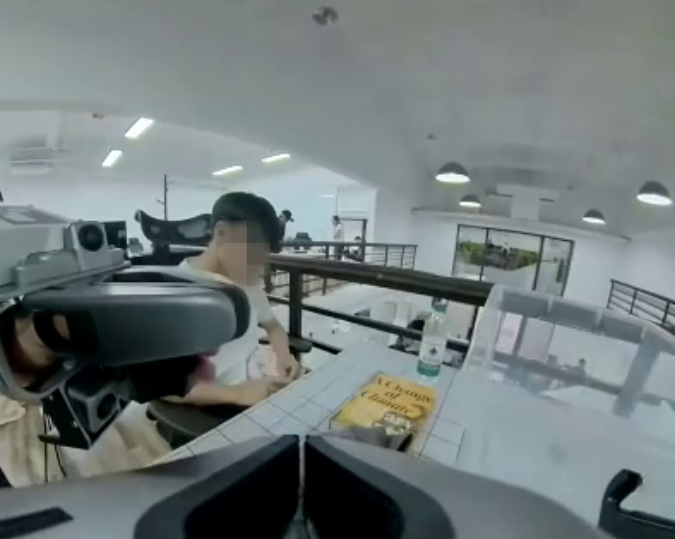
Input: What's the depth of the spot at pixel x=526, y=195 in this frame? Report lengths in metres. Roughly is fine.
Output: 5.38 metres
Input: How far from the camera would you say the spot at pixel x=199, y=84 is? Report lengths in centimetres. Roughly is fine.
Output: 206 centimetres
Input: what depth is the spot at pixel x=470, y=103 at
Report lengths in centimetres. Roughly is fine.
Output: 372 centimetres
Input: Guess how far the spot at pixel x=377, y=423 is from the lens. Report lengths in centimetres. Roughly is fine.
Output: 44 centimetres
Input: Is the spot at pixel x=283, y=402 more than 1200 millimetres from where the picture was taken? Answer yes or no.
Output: no
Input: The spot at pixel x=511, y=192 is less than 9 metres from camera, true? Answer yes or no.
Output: yes
